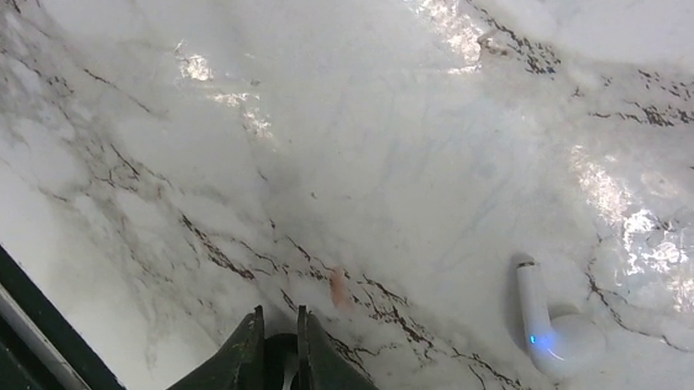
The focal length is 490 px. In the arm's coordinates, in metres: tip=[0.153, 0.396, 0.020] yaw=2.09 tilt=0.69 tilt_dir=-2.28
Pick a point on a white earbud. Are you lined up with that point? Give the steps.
White earbud: pixel (563, 343)
Going straight down, the gripper lands at: (289, 319)
Offset right in the image ≈ 0.077 m
Offset up in the image ≈ 0.004 m
Image right, in the arm's axes = (cos(yaw), sin(yaw)) = (cos(2.09), sin(2.09)) = (-0.496, 0.868)
Image up, in the arm's axes = (-sin(yaw), cos(yaw)) = (-0.868, -0.496)
Move = offset right · image right + offset up · image up = 0.077 · (-0.496, 0.868) + 0.004 · (-0.868, -0.496) = (-0.042, 0.065) m
Target = tip + move = (0.153, 0.396) + (-0.042, 0.065) = (0.111, 0.461) m
Distance to move = √((-0.042)² + 0.065²) = 0.077 m
Lined up (within 0.02 m)? 0.077 ≥ 0.02, so no
